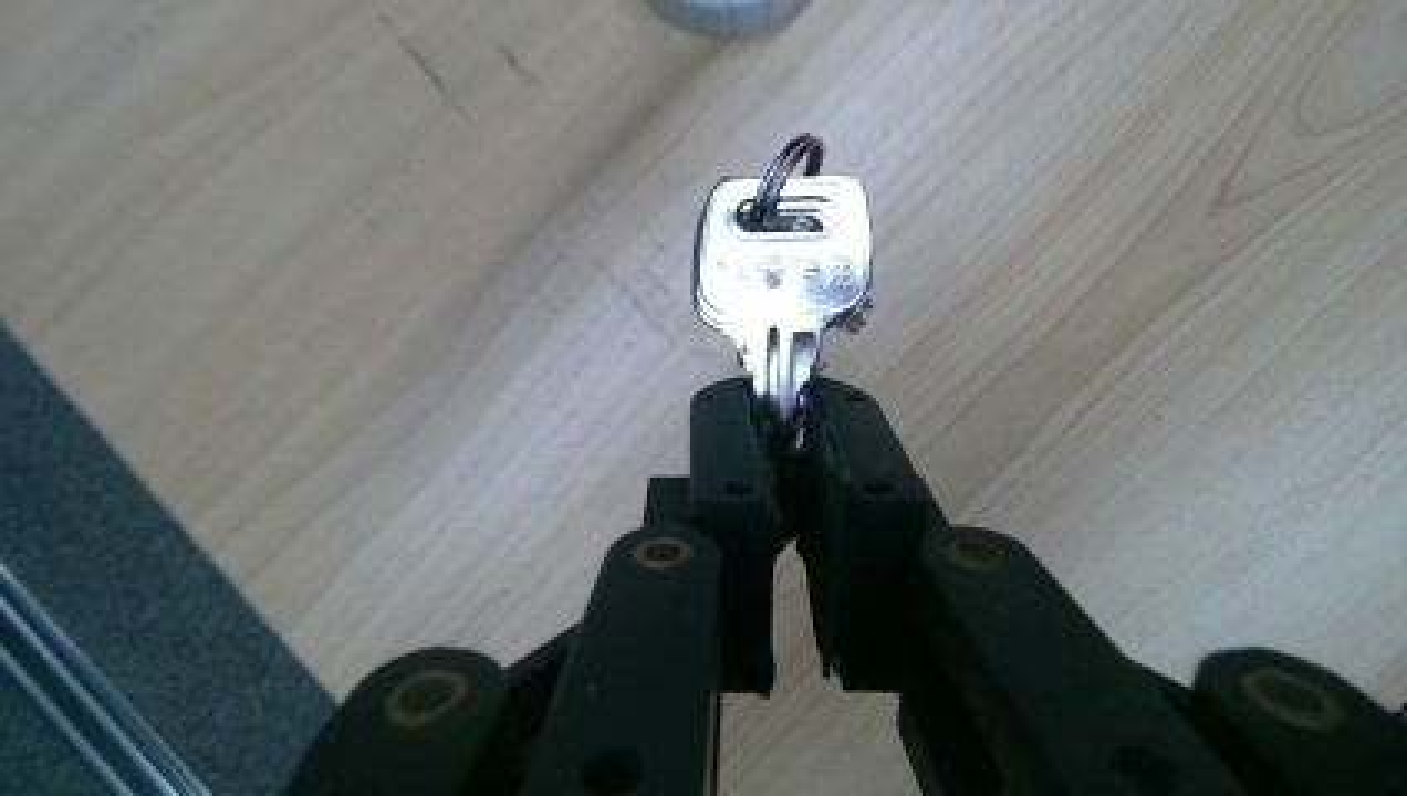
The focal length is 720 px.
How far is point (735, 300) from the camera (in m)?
0.103
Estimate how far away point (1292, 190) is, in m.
0.194
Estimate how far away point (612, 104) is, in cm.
20.9
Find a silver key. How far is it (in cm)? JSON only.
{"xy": [784, 273], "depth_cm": 10.1}
